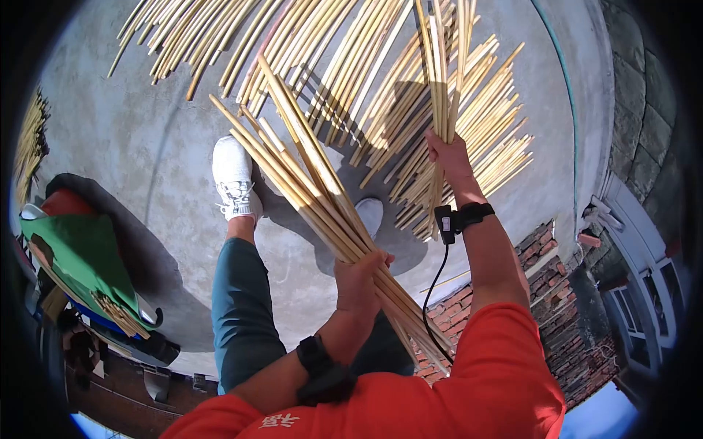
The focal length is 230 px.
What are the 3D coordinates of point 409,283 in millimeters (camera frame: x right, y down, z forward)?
(302, 353, 1137)

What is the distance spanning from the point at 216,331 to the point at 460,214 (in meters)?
0.455

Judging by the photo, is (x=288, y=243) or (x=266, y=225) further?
(x=288, y=243)

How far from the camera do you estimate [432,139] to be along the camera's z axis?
384 millimetres

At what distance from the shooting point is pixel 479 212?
328mm

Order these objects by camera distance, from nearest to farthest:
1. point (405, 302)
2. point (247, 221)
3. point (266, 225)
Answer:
point (405, 302) → point (247, 221) → point (266, 225)

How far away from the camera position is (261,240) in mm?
681

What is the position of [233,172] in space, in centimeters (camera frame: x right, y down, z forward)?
(-26.5, -9.9, 44.1)

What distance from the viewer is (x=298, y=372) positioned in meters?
0.214

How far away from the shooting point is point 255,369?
9.20 inches

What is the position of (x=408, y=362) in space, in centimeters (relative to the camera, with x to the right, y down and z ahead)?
(11.8, 30.7, 39.3)

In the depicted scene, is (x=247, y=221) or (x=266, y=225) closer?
(x=247, y=221)

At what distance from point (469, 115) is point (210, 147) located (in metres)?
0.660

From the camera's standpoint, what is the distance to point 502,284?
265 millimetres

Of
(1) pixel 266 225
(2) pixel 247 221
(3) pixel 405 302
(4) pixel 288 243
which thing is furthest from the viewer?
(4) pixel 288 243

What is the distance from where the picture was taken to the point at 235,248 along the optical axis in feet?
1.301

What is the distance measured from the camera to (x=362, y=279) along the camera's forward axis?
0.275 meters

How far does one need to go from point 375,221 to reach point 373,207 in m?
0.050

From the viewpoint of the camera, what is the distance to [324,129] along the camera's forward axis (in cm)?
47.4

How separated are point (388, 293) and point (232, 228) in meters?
0.347

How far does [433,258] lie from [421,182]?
534 mm

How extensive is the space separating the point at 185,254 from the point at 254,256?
445mm
